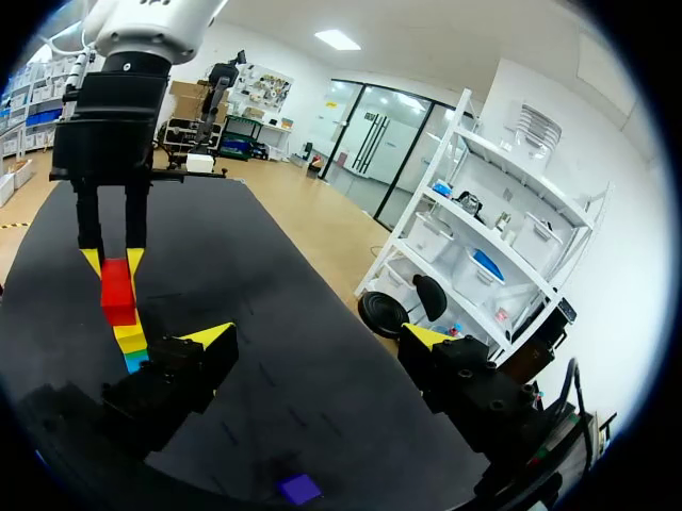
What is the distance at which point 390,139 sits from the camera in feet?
11.03

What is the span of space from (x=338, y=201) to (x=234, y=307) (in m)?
3.47

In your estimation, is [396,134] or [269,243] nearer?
[269,243]

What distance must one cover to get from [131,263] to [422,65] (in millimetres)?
3720

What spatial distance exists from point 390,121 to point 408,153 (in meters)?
0.72

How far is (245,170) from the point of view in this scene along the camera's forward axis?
3230 mm

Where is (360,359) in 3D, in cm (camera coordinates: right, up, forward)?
(5.9, -18.4, 33.3)

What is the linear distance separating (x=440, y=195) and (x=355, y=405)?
4.286 ft

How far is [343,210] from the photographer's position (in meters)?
3.44

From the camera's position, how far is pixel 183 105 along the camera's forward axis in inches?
98.40

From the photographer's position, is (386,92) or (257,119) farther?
(257,119)

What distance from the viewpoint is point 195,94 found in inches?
96.42

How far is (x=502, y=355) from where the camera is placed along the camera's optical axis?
36.69 inches

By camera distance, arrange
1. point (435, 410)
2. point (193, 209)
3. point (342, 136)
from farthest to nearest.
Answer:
point (342, 136)
point (193, 209)
point (435, 410)

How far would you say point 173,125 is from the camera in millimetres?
2666

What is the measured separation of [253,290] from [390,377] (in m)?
0.28

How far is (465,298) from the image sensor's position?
1157mm

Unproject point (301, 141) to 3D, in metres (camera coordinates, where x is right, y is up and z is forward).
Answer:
(-0.522, 2.357, 4.607)

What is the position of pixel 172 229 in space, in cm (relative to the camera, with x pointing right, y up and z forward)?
(-31.9, 3.7, 39.3)

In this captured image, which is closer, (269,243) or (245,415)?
(245,415)

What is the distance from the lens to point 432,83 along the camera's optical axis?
253.4cm

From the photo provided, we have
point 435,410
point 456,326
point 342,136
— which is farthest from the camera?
point 342,136

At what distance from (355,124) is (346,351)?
4.31 m
